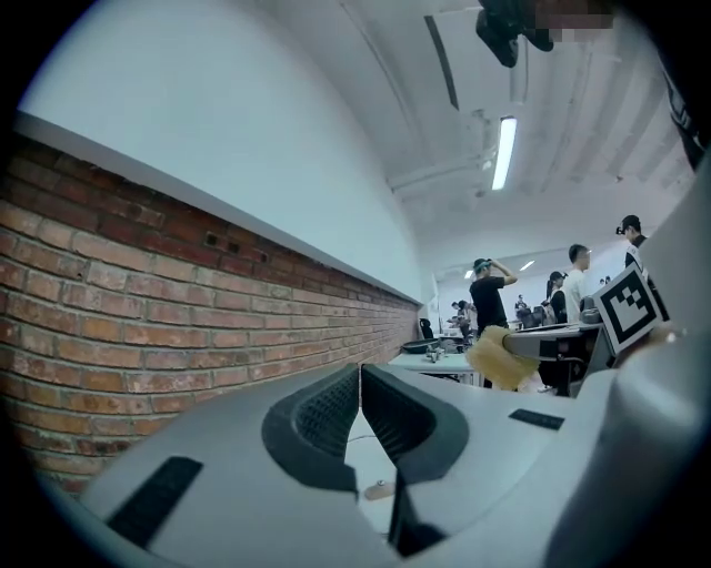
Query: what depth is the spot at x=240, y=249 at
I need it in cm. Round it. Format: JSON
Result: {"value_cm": 49}
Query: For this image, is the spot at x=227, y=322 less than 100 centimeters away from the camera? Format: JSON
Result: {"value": true}
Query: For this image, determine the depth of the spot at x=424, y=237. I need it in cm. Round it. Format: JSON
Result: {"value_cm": 339}
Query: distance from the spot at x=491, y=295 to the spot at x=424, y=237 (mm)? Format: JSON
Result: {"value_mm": 2087}
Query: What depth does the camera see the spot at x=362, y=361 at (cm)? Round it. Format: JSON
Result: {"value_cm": 110}
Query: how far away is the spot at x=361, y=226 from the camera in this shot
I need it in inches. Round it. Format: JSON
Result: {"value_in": 41}
